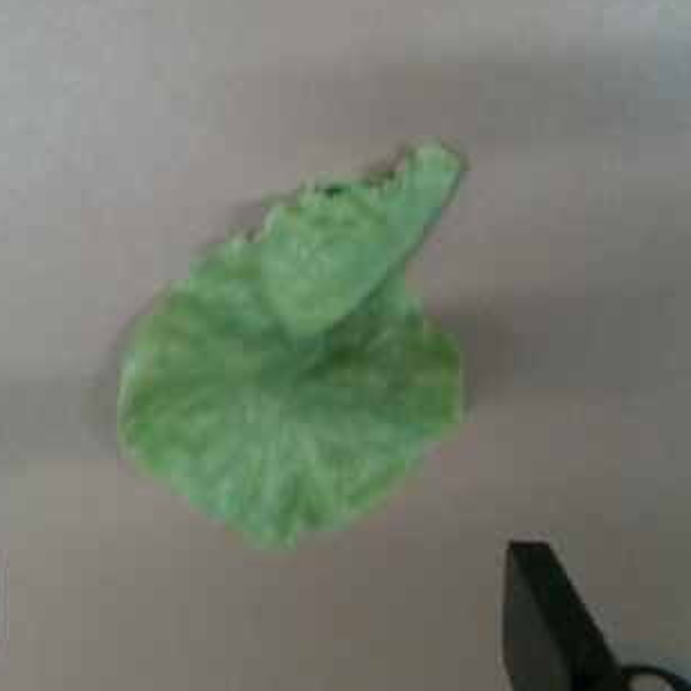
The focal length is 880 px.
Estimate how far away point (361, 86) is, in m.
0.28
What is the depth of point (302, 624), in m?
0.32
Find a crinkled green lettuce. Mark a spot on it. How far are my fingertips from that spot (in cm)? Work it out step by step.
Where the fingertips would meet: at (249, 582), depth ≈ 16.4 cm
Crinkled green lettuce: at (289, 379), depth ≈ 29.0 cm
Forward = object depth - fingertip depth = 29.0 - 16.4 = 12.6 cm
Right of the fingertips ≈ 0.5 cm
Down from the fingertips ≈ -2.0 cm
Total distance = √(forward² + right² + down²) = √(12.6² + 0.5² + (-2.0)²) = 12.8 cm
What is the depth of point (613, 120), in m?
0.29
